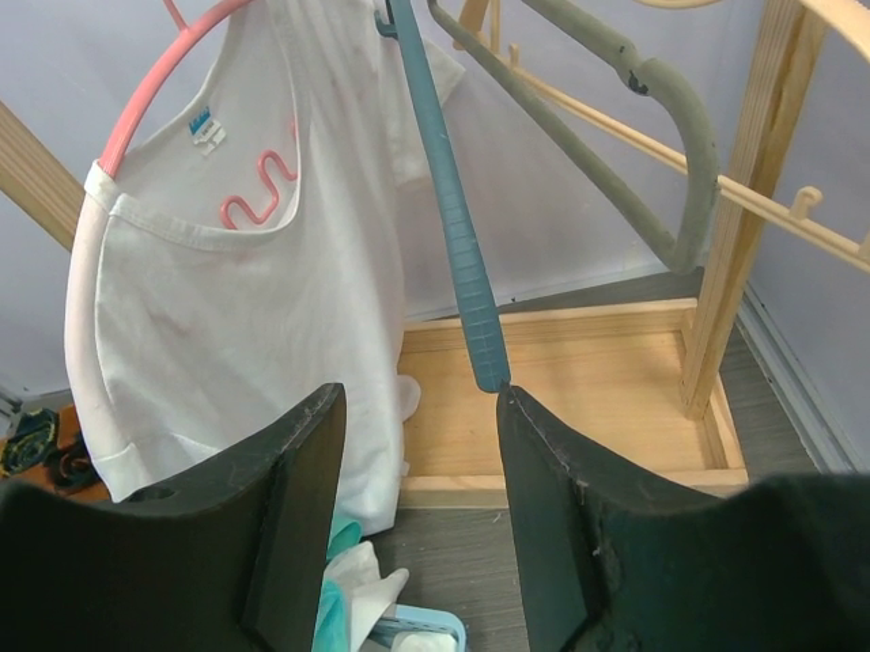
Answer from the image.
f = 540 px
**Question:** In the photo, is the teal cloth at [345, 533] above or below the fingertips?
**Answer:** below

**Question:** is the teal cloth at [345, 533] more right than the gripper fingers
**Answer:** no

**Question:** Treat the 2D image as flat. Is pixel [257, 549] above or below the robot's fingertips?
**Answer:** below

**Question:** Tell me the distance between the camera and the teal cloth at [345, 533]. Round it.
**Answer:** 54 centimetres

